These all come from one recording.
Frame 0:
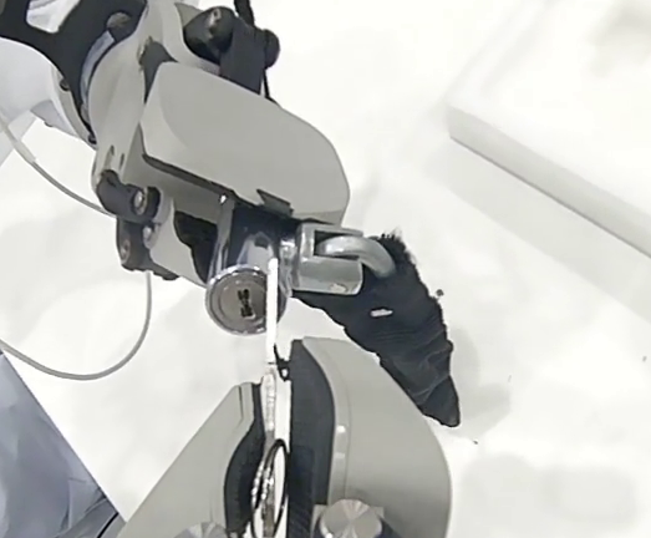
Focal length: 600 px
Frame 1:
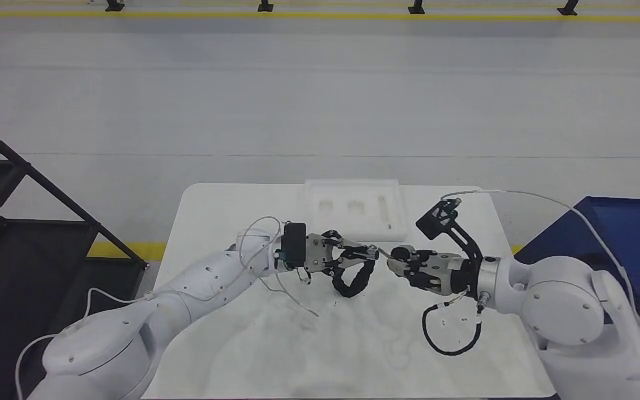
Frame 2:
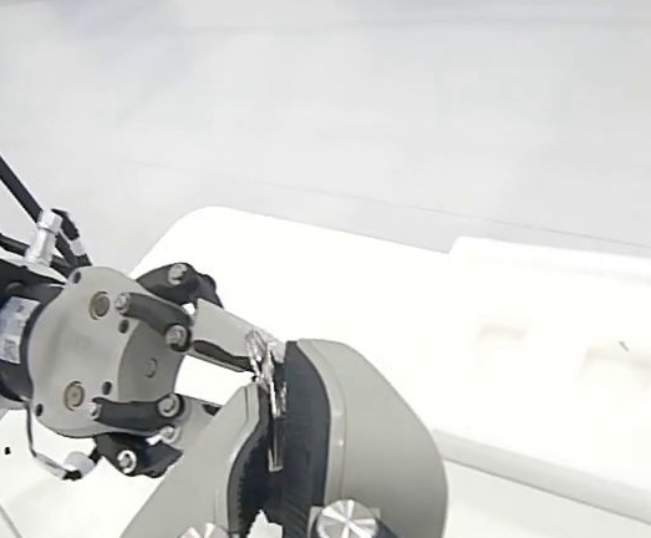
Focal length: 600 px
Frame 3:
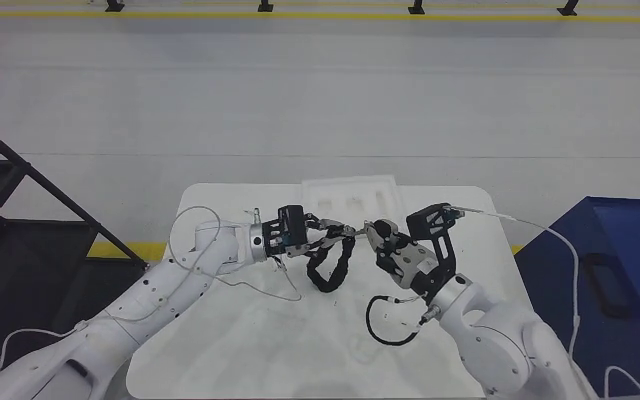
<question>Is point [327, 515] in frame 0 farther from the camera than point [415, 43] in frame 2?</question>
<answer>no</answer>
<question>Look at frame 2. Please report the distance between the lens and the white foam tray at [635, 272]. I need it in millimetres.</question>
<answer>around 501 mm</answer>
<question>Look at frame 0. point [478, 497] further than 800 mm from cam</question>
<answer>no</answer>
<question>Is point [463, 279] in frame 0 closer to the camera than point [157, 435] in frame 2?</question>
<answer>no</answer>
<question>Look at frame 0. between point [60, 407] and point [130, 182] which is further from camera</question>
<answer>point [60, 407]</answer>
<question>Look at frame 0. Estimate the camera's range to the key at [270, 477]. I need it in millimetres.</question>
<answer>around 103 mm</answer>
